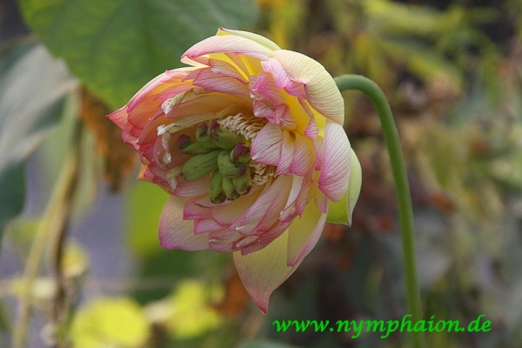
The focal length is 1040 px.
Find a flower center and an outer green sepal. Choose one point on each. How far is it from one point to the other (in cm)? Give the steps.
Flower center: at (224, 157), depth ≈ 63.4 cm
Outer green sepal: at (349, 197), depth ≈ 60.9 cm
Difference across the image ≈ 7.8 cm
Depth difference = 63.4 - 60.9 = 2.5 cm
Straight-line distance = √(difference across the image² + depth difference²) = √(7.8² + 2.5²) = 8.2 cm
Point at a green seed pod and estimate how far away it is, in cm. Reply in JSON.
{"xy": [199, 166], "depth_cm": 63.5}
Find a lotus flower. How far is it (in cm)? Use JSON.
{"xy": [244, 154], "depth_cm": 62.7}
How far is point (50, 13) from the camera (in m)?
0.825
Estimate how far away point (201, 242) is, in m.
0.656
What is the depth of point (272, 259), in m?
0.639
